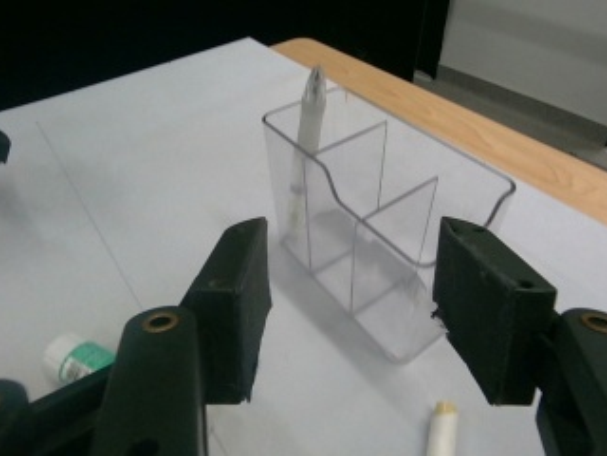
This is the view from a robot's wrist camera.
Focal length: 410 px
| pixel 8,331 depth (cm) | 26 |
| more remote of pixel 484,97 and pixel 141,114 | pixel 484,97 |
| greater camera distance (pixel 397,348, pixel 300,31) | pixel 300,31 |
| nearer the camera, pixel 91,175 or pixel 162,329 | pixel 162,329 |
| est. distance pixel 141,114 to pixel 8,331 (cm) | 26 |
